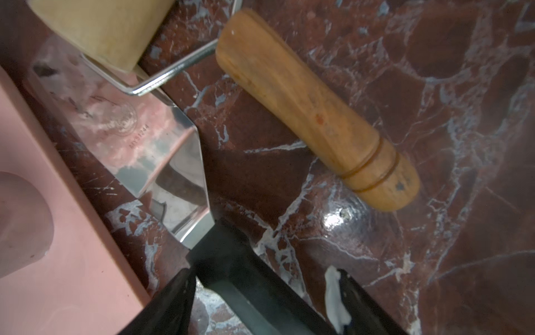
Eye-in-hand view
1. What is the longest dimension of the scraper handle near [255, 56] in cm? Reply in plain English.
11.3 centimeters.
